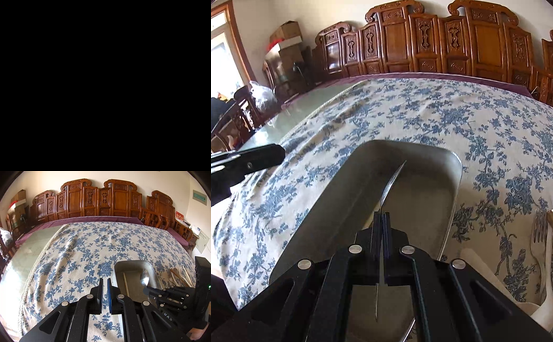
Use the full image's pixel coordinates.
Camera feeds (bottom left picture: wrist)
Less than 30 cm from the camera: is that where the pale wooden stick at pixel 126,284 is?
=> yes
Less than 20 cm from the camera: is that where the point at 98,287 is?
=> yes
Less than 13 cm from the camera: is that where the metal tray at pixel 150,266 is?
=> no
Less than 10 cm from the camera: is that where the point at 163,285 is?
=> no
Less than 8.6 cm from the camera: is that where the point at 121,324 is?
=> no
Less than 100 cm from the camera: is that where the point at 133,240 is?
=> yes
